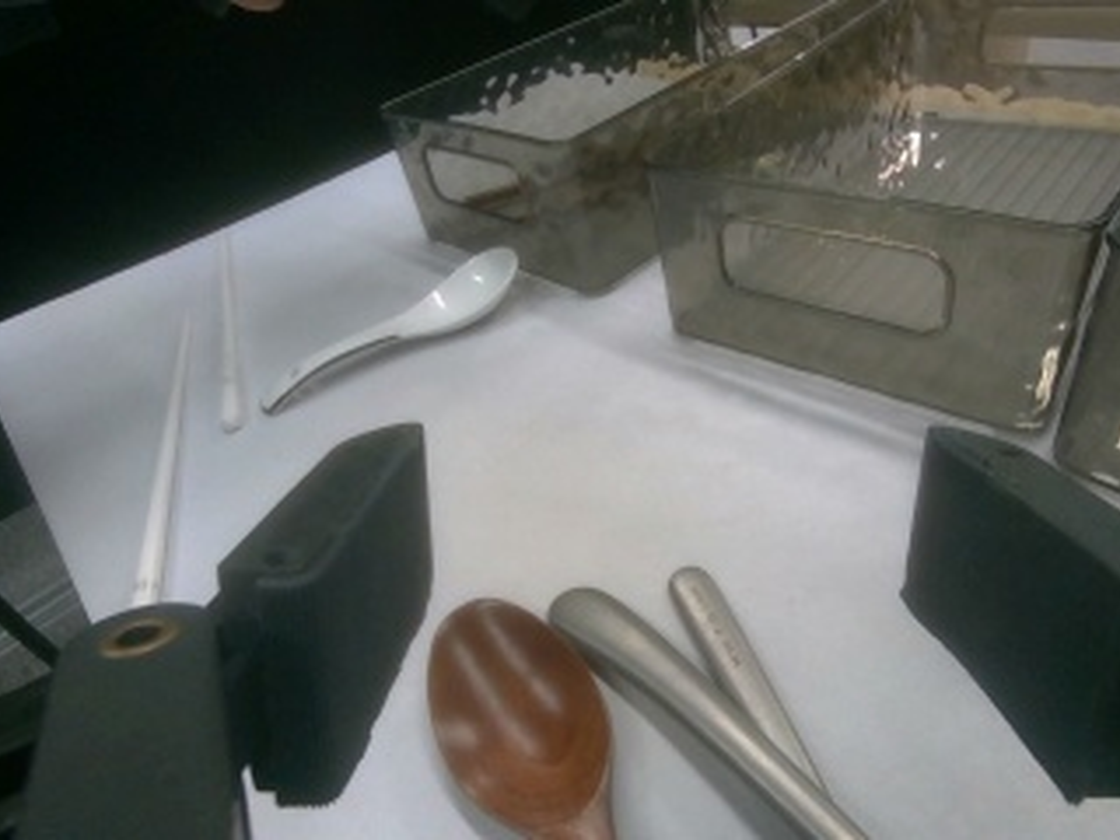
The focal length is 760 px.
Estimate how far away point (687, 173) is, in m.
0.269
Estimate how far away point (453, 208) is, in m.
0.409
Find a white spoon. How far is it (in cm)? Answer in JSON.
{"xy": [463, 299], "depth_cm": 36.4}
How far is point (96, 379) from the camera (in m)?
0.390
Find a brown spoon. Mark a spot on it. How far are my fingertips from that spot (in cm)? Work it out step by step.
Where the fingertips would meet: pixel (661, 464), depth ≈ 11.2 cm
Brown spoon: pixel (523, 726), depth ≈ 18.1 cm
Ahead = object depth − fingertip depth = 18.1 − 11.2 = 6.9 cm
Right of the fingertips ≈ -2.7 cm
Down from the fingertips ≈ 6.7 cm
Distance = √(ahead² + right² + down²) = √(6.9² + (-2.7)² + 6.7²) = 10.0 cm
